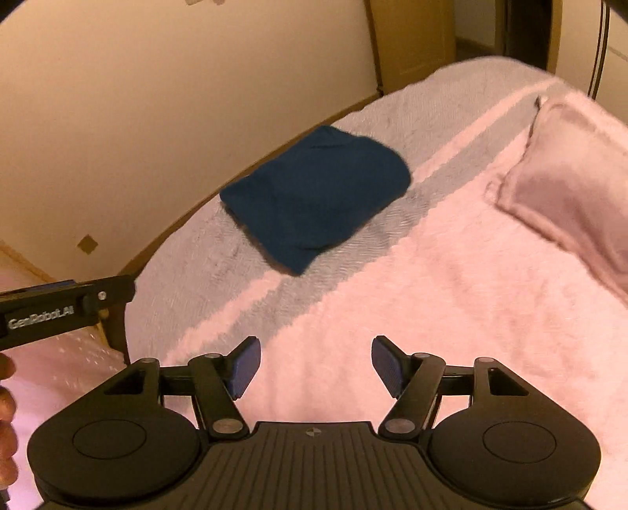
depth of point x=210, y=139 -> approximately 117.1 cm
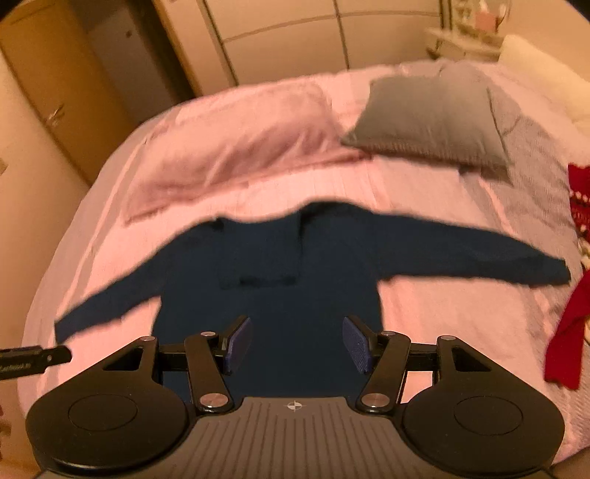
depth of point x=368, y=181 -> approximately 59.4 cm
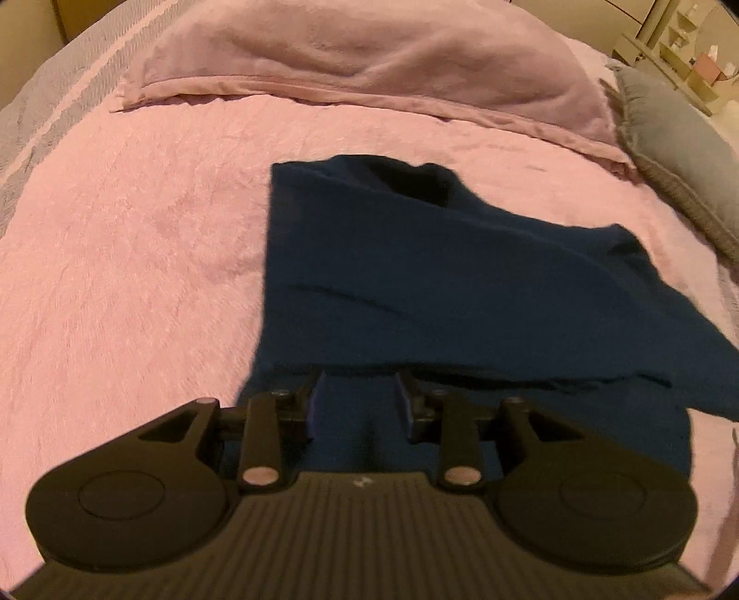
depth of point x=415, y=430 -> approximately 9.7 cm
